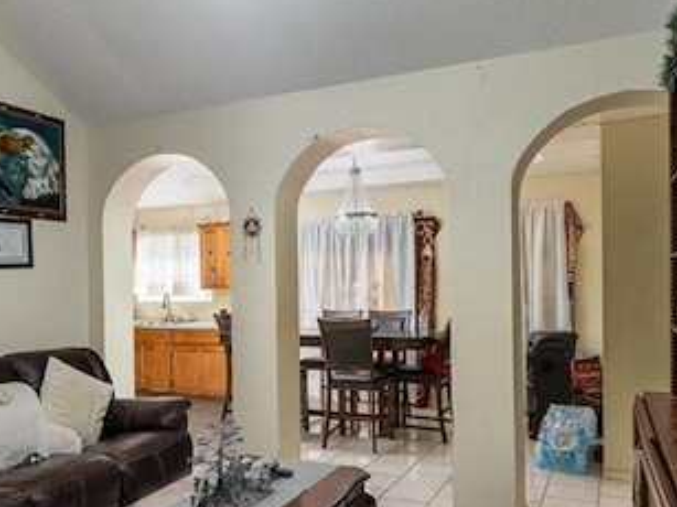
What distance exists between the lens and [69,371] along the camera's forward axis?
11.4 feet

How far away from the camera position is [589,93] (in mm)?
3237

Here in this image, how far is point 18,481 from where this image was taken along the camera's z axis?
2.59m

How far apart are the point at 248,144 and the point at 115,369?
1.97 metres

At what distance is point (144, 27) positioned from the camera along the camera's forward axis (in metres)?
3.53

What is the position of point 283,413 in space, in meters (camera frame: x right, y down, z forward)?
(-0.37, 1.03, 3.94)

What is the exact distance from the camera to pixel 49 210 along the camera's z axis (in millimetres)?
4121

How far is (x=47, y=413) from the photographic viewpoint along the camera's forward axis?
3257 mm

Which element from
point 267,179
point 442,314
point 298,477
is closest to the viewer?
point 298,477

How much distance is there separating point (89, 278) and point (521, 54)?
3.19 metres

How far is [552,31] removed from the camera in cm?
322

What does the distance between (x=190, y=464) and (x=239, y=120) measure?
2.17 m

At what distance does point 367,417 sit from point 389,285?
7.39 feet

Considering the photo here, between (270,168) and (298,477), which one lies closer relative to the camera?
(298,477)

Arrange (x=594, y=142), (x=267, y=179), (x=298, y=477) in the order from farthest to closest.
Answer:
1. (x=594, y=142)
2. (x=267, y=179)
3. (x=298, y=477)

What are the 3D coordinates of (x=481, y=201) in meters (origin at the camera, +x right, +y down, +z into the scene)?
(0.75, -0.27, 3.42)

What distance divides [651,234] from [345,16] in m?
2.41

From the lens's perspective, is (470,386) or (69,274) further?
(69,274)

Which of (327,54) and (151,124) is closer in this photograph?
(327,54)

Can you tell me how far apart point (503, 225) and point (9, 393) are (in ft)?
8.79

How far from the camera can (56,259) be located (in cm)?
416

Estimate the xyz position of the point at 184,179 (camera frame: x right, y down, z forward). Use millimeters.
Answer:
(-1681, -788, 6600)

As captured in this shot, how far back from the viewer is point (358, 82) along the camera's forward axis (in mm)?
3722
